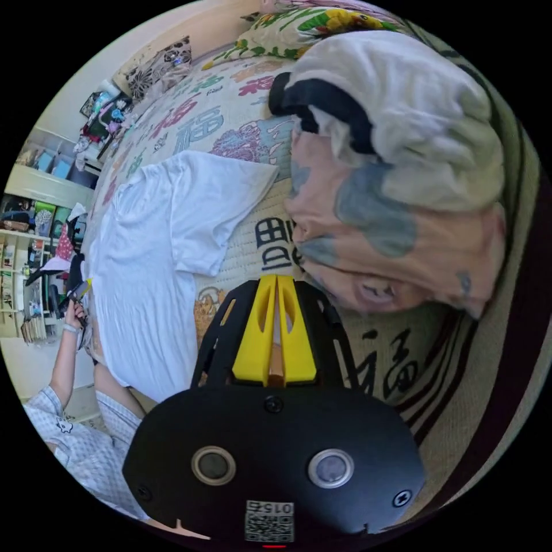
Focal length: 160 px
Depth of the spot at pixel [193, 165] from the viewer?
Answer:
21 cm from the camera.
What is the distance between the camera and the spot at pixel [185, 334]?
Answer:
Roughly 20 cm.
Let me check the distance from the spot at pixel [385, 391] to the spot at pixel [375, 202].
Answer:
20 cm or so.
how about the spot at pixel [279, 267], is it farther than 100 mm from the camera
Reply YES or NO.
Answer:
YES.
